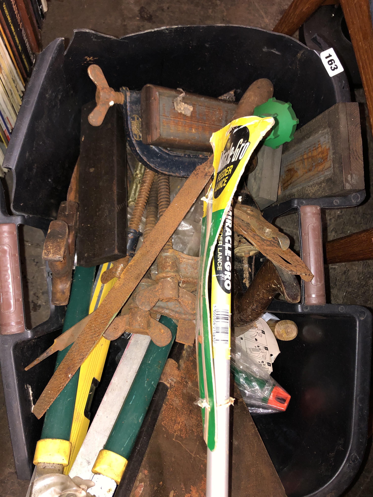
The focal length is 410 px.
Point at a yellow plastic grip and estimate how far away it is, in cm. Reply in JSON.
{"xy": [52, 451], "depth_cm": 48.3}
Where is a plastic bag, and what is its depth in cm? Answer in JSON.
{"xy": [256, 384], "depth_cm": 61.0}
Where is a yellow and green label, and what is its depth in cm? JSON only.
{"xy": [213, 232], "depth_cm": 40.7}
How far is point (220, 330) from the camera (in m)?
0.403
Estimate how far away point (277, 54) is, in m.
0.597
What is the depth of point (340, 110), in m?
0.556
